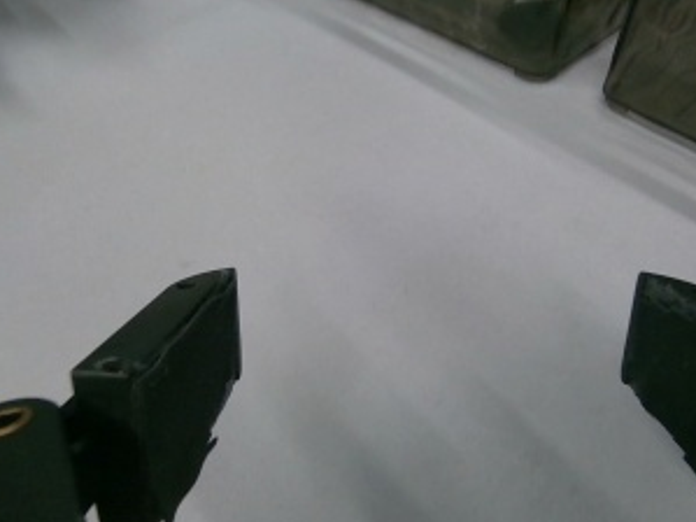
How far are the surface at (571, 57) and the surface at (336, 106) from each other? 100 mm
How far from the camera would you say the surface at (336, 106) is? 214 mm
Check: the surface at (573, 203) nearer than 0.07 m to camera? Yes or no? no
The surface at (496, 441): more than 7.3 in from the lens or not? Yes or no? no
